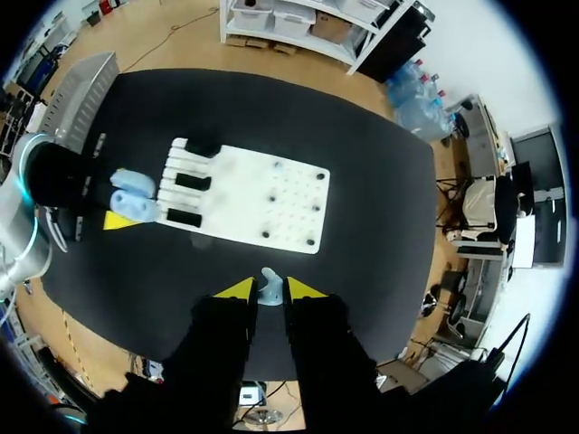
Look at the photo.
The span of the white perforated board from edge to edge is 15.7 cm.
